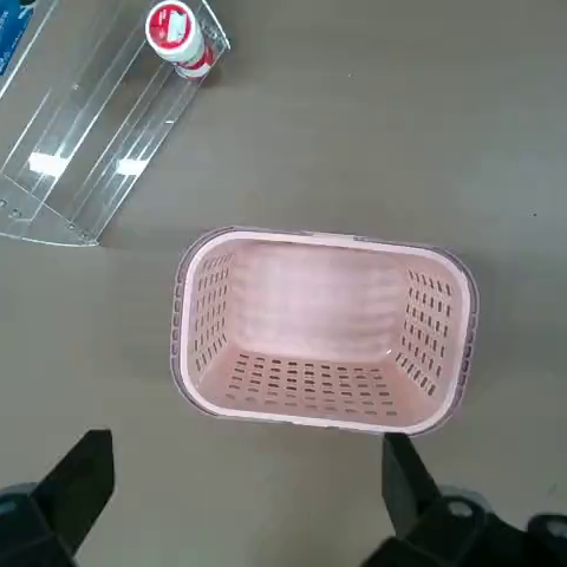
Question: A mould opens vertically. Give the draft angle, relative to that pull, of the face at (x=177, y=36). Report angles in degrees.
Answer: 88

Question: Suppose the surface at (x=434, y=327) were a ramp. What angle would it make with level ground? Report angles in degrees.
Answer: 85

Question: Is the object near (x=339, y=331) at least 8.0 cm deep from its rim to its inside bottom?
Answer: Yep.

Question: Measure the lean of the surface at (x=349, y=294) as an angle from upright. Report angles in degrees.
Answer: 89

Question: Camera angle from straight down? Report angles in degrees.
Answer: 8

